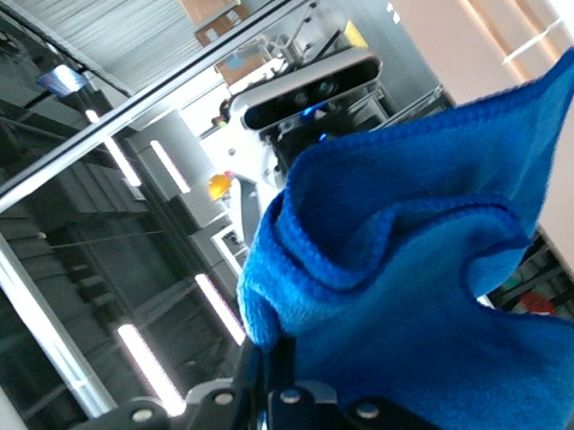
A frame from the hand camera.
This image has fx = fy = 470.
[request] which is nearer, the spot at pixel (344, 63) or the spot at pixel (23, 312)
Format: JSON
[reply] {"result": "spot at pixel (344, 63)"}
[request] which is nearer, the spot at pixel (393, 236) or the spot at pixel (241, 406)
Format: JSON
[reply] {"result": "spot at pixel (241, 406)"}
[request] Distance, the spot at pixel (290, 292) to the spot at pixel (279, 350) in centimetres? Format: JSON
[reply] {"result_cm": 2.1}
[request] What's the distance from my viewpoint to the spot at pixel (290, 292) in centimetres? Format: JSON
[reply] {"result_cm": 13.9}
